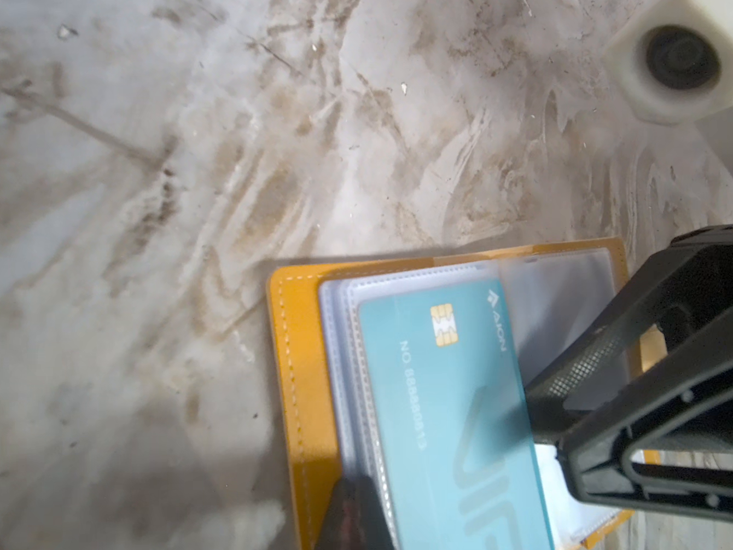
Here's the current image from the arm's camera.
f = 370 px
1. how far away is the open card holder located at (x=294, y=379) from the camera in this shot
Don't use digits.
Ninety-four millimetres
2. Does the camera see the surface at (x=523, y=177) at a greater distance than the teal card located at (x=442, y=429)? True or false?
True
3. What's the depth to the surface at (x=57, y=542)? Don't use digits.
Sixty-nine millimetres
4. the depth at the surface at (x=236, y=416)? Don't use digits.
Ninety millimetres
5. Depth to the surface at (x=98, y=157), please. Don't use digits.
Eighty-seven millimetres
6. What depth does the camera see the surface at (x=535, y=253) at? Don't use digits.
One hundred forty millimetres
